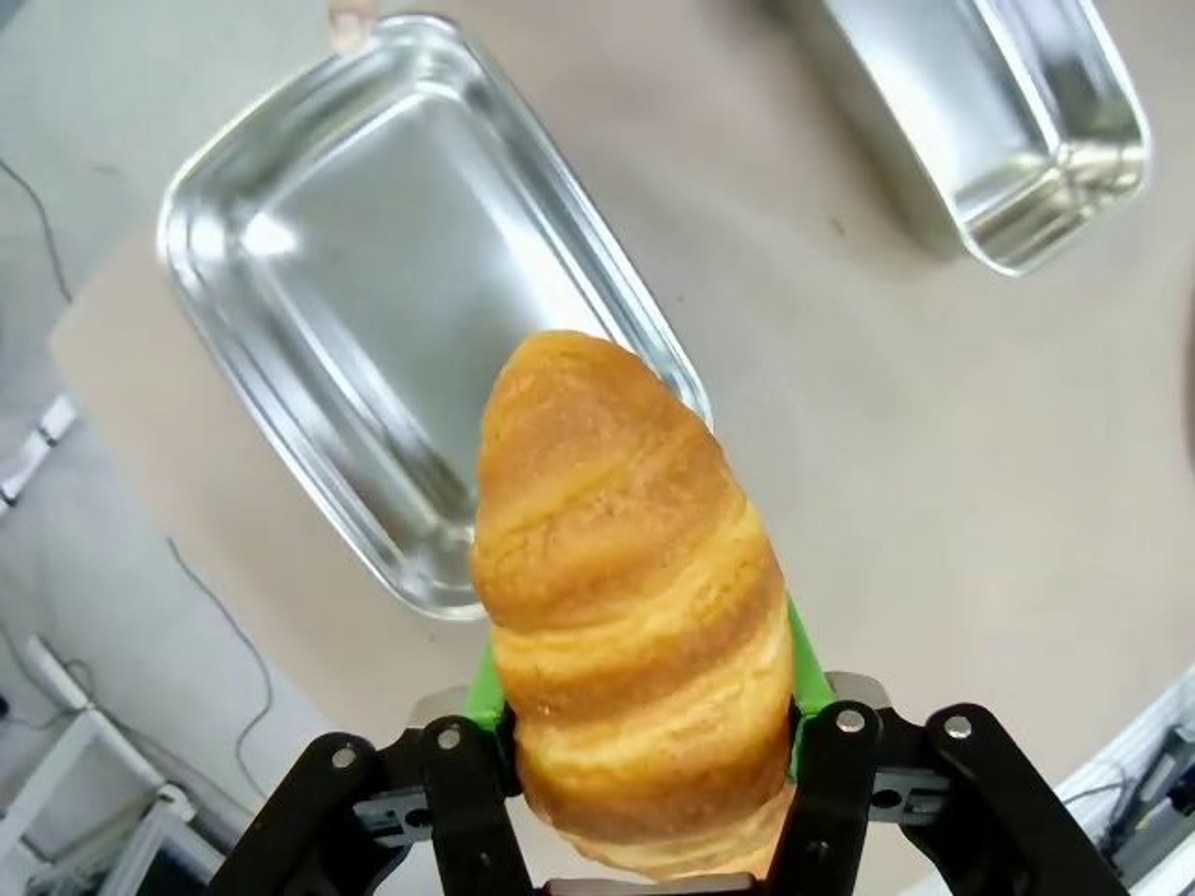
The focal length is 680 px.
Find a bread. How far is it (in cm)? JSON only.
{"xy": [628, 579], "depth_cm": 9.6}
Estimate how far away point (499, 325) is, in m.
0.257
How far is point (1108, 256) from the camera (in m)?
0.268
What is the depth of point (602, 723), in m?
0.099
